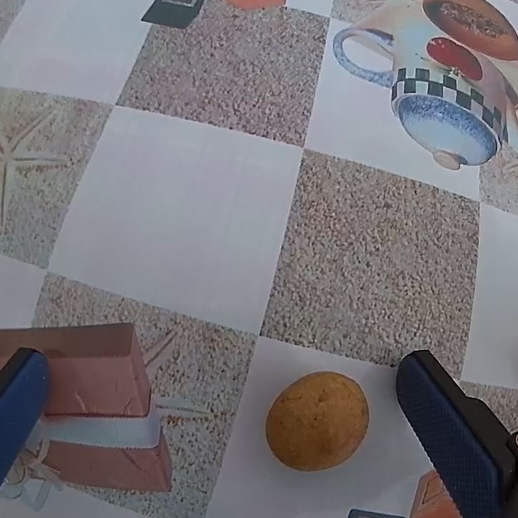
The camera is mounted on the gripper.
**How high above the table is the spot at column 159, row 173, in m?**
0.000

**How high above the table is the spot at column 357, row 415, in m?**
0.020

